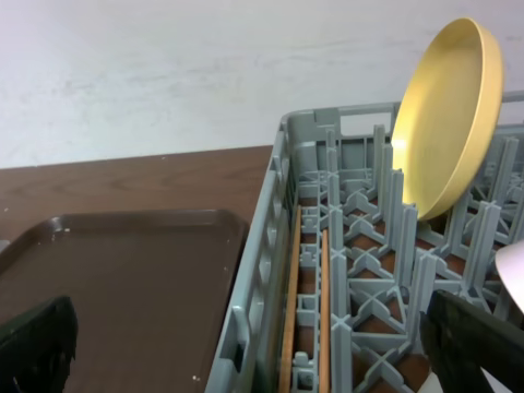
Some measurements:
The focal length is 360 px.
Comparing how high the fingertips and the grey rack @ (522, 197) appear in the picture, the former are lower.
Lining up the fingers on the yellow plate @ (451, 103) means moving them 0.190 meters to the right and 0.014 meters up.
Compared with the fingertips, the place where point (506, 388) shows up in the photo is lower.
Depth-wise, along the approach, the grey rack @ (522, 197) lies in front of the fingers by 0.197 meters.
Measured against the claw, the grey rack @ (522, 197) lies right.
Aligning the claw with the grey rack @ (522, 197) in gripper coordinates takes 0.232 meters to the right and 0.052 meters down.
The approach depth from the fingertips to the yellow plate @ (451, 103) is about 0.261 meters.
